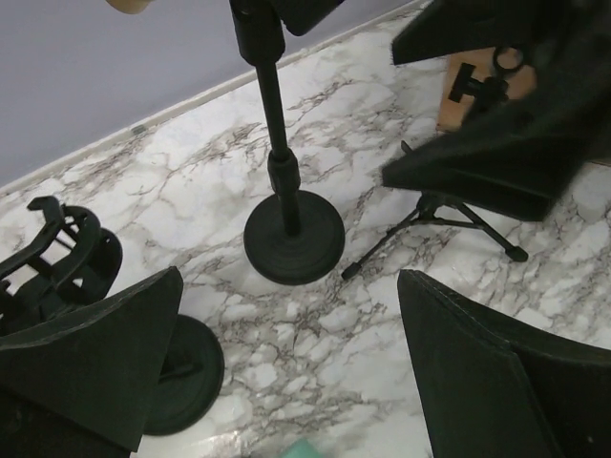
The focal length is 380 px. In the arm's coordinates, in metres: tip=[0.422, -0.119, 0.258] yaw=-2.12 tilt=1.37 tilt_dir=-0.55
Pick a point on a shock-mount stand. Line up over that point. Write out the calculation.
Shock-mount stand: pixel (489, 91)
Going straight down, the gripper lands at: (309, 369)
Gap right in the image ≈ 0.125 m
Gap up in the image ≈ 0.143 m
Image right, in the arm's axes = (cos(yaw), sin(yaw)) = (cos(-2.12), sin(-2.12)) = (-0.522, -0.853)
Image up, in the arm's axes = (-sin(yaw), cos(yaw)) = (0.853, -0.522)
Move = gap right · image right + gap up · image up = 0.125 · (-0.522, -0.853) + 0.143 · (0.853, -0.522) = (0.057, -0.181) m
New position = tip + move = (0.422, -0.119) + (0.057, -0.181) = (0.479, -0.300) m
Length of the move = √(0.057² + (-0.181)²) = 0.190 m
Already lined up (within 0.02 m)? 0.190 ≥ 0.02, so no
